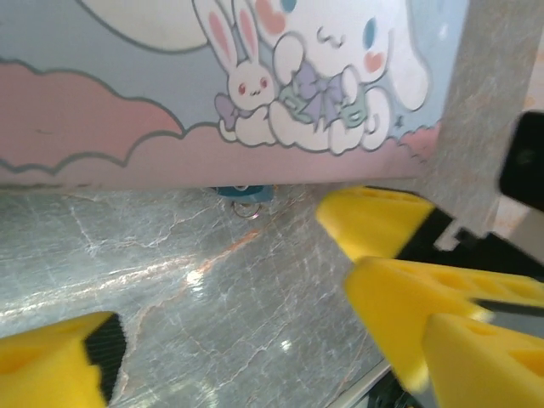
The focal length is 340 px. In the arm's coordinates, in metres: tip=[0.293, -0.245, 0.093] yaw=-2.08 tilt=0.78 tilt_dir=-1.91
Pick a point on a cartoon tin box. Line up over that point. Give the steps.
Cartoon tin box: at (137, 93)
Spot straight below the gripper: (147, 242)
Gap right in the picture ≈ -0.026 m
Gap up in the picture ≈ 0.063 m
Picture right, in the arm's axes = (cos(yaw), sin(yaw)) = (cos(-2.08), sin(-2.08)) = (-0.487, -0.873)
Picture up, in the arm's axes = (-sin(yaw), cos(yaw)) = (0.873, -0.487)
Move = gap right × picture right + gap up × picture up = -0.026 × (-0.487, -0.873) + 0.063 × (0.873, -0.487) = (0.068, -0.008) m
New position = tip + move = (0.293, -0.245) + (0.068, -0.008) = (0.361, -0.253) m
Distance to move = √(0.068² + (-0.008)²) = 0.068 m
Already lined up (within 0.02 m)? 0.068 ≥ 0.02, so no
